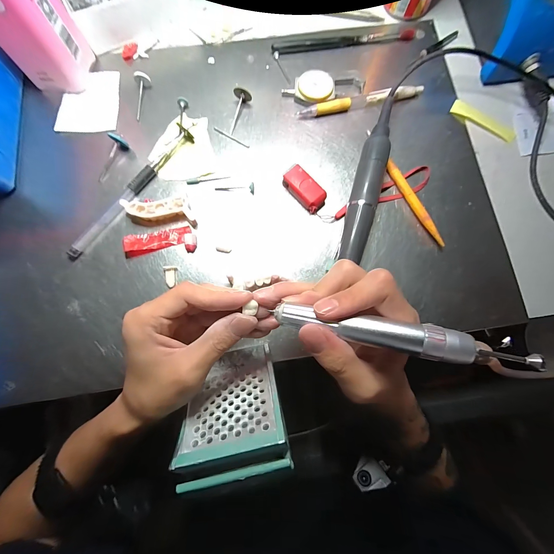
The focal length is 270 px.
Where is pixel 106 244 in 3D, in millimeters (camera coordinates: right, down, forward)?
(-165, -31, 257)

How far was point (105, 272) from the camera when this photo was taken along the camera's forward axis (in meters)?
0.252

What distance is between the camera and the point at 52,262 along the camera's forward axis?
0.251 meters

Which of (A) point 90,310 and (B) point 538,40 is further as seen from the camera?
(B) point 538,40

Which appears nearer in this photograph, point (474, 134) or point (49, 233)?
point (49, 233)

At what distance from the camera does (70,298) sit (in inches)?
9.68

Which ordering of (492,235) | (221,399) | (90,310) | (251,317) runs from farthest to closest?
(492,235) → (90,310) → (221,399) → (251,317)

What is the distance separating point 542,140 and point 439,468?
372mm

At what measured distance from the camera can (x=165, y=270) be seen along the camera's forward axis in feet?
0.813

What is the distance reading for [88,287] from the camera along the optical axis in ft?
0.812

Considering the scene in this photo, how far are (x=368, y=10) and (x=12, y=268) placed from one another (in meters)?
0.485

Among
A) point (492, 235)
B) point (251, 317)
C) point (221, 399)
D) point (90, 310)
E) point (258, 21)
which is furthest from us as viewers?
point (258, 21)

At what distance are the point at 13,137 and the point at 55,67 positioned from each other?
0.270ft

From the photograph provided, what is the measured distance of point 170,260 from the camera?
255 millimetres

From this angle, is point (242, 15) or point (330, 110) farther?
point (242, 15)

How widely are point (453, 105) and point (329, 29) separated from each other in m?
0.171

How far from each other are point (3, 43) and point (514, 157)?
522 mm

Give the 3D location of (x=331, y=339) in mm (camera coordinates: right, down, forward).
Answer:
(32, 37, 156)

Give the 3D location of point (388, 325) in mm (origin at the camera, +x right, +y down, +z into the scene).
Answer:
(67, 29, 158)

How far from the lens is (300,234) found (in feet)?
0.879

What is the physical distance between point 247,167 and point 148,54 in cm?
18.7

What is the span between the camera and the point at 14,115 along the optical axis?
0.272 metres

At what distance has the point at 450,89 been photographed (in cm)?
30.6
